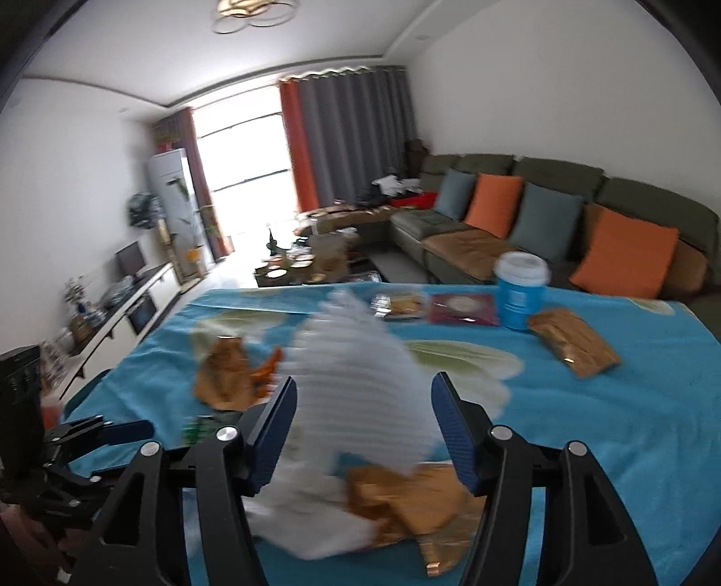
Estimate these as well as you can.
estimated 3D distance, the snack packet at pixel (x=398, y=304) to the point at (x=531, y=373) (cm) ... 17.7
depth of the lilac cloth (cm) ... not in view
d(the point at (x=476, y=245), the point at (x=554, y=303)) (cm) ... 122.9
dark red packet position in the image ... (x=463, y=309)
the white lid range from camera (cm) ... 24.6
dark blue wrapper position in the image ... dark blue wrapper not found
